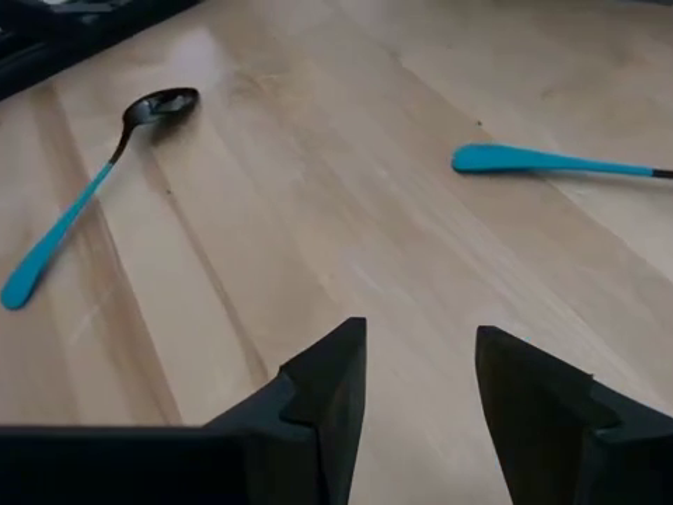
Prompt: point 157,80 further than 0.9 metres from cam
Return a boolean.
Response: false

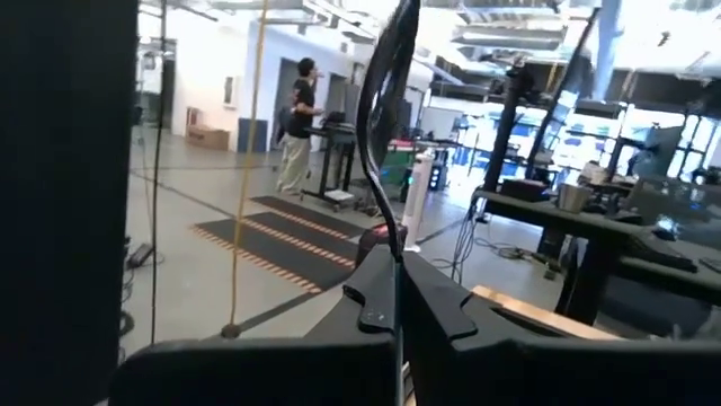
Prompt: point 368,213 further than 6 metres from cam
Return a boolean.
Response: false

